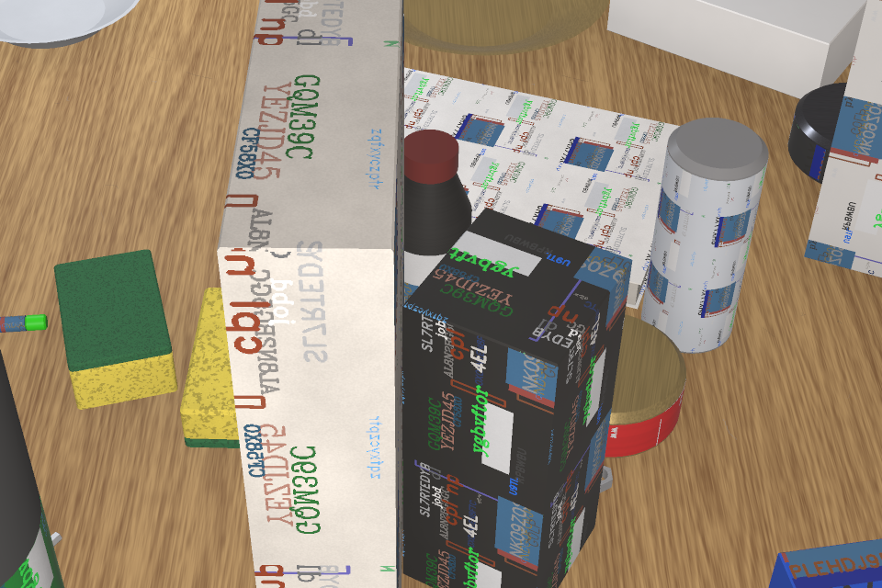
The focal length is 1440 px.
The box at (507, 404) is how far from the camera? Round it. ~59 cm.
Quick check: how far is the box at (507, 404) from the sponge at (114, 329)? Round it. ~28 cm.
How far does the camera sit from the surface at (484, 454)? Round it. ~62 cm.
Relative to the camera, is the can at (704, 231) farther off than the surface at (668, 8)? No.
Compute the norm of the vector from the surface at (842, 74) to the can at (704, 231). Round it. ~34 cm.
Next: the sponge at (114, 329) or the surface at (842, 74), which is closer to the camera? The sponge at (114, 329).
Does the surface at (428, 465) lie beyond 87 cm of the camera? No.
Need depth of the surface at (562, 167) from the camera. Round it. ~93 cm.
